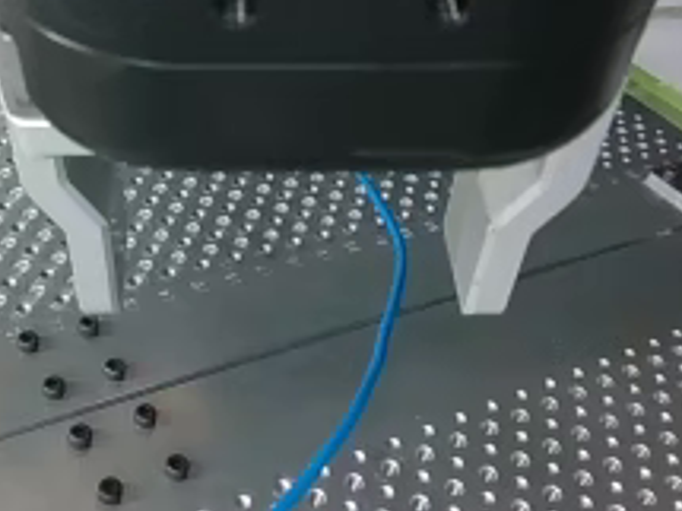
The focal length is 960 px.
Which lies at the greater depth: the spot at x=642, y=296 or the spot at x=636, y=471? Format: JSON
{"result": "spot at x=642, y=296"}
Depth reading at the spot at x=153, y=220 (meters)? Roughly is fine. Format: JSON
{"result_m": 0.52}
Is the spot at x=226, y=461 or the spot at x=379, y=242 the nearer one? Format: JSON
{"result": "spot at x=226, y=461"}
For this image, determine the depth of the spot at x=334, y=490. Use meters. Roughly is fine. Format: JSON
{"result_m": 0.41}
